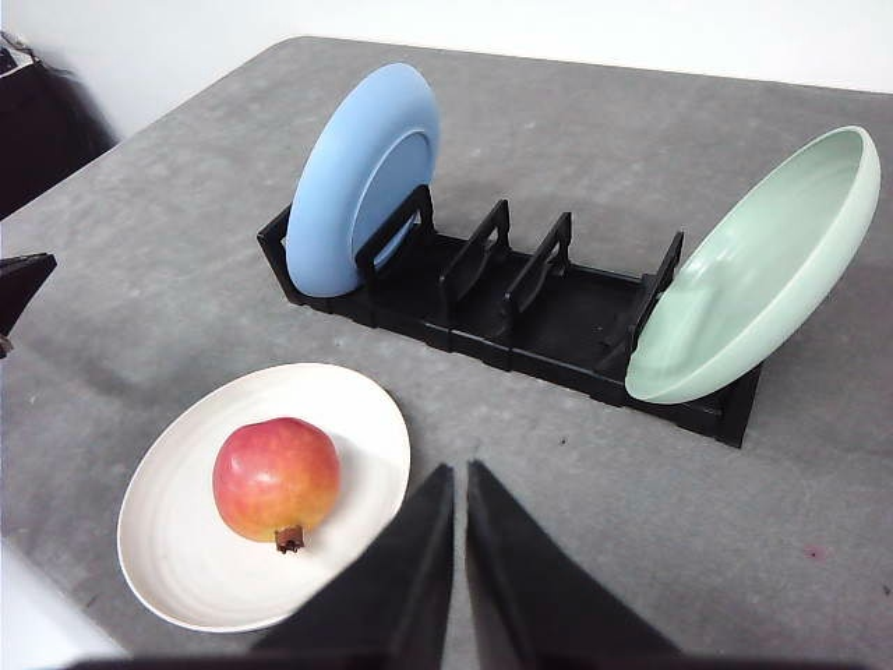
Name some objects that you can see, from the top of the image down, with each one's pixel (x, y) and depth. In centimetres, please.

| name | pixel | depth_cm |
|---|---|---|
| blue plate | [381, 143] | 46.0 |
| light green plate | [773, 258] | 41.3 |
| black dish rack | [542, 314] | 52.2 |
| white plate | [177, 556] | 41.7 |

